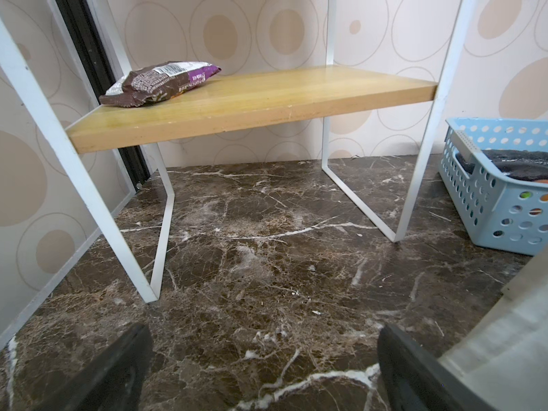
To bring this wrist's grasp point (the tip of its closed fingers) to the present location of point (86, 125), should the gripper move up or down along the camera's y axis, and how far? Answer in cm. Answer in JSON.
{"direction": "up", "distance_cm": 10.5}

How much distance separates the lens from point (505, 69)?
1.386 feet

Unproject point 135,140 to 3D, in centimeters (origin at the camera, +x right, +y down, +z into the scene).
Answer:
(-9.3, -4.1, 14.9)

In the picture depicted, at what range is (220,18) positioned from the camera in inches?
14.67

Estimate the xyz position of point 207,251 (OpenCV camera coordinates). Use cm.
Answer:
(-8.4, 5.4, 28.6)

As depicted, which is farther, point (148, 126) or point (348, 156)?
point (348, 156)

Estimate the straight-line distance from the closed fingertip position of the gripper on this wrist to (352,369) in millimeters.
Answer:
128

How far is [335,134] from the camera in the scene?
473 mm

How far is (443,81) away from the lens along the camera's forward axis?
183 mm

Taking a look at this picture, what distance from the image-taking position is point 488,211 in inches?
9.88

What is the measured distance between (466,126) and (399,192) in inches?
5.87

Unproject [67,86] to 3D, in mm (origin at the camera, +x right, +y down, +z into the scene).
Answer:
(-326, -176, 347)

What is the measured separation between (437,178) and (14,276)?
0.616 metres

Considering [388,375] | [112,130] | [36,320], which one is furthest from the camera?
[36,320]

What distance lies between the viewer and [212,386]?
173 mm

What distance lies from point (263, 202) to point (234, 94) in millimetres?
182

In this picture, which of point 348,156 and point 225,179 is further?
point 348,156

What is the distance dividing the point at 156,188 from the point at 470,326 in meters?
0.459

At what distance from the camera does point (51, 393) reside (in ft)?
0.562

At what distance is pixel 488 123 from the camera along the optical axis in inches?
14.60

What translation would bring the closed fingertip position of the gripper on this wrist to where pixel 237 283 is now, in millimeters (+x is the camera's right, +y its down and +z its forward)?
(-35, 28, 153)

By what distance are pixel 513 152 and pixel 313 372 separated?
16.80 inches

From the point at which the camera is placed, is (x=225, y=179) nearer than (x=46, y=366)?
No

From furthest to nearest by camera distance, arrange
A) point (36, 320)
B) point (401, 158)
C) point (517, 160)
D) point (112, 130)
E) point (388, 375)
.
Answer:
point (401, 158) → point (517, 160) → point (36, 320) → point (112, 130) → point (388, 375)

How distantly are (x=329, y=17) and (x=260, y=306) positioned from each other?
1.231ft

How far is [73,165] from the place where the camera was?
0.143 m

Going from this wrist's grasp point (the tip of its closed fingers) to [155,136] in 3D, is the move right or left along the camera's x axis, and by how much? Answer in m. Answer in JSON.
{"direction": "left", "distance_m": 0.075}
